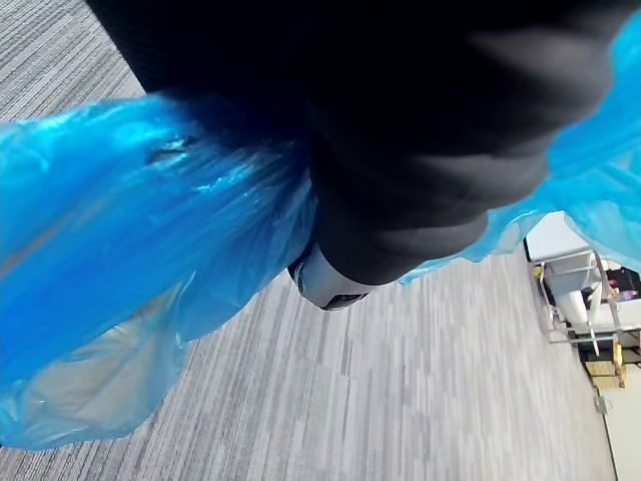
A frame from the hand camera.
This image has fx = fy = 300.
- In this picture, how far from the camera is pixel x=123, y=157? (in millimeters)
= 53
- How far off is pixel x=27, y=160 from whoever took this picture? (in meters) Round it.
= 0.05
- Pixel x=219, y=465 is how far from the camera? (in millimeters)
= 613
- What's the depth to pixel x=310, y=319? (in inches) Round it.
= 34
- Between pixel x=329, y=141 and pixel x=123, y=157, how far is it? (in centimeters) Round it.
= 4
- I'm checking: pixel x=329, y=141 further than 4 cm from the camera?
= yes
